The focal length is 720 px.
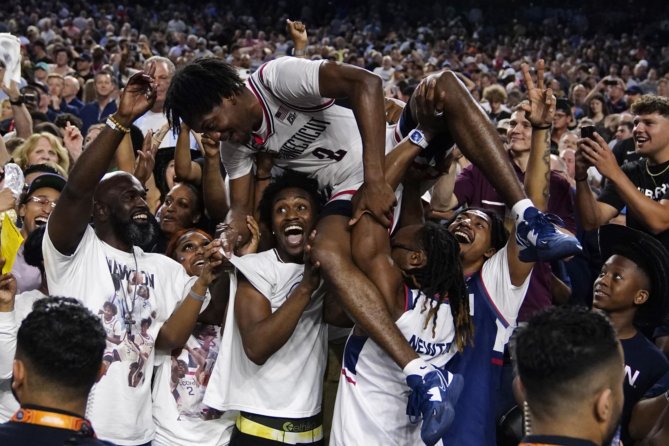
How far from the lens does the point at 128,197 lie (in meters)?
3.14

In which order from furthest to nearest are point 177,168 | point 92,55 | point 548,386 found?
point 92,55 → point 177,168 → point 548,386

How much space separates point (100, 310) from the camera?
2.88 m

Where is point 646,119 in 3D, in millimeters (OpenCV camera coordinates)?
(1756, -583, 4047)

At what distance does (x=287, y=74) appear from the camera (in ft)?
9.88

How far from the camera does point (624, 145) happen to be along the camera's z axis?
5.96 m

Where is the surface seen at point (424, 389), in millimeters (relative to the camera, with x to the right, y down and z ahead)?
(325, 602, 2586)

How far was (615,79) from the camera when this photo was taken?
422 inches

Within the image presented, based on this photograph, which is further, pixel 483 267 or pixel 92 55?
pixel 92 55

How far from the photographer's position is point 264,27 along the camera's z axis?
1922cm

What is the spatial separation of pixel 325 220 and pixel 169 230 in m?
1.39

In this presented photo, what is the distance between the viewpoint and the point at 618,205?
412 cm

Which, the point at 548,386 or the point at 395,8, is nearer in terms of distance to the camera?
the point at 548,386

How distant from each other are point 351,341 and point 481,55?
13.8m

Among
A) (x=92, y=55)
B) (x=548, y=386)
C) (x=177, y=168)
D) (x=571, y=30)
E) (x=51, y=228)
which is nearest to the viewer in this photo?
(x=548, y=386)

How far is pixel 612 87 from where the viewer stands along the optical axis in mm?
10461

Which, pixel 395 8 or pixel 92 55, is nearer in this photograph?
pixel 92 55

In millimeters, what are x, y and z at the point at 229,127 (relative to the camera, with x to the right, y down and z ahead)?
(-450, -409, 3072)

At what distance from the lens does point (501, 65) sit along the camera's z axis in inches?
627

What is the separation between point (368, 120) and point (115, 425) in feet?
5.09

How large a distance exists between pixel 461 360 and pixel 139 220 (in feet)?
4.90

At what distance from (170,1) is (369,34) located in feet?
18.6

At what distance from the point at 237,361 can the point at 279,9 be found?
1889 centimetres
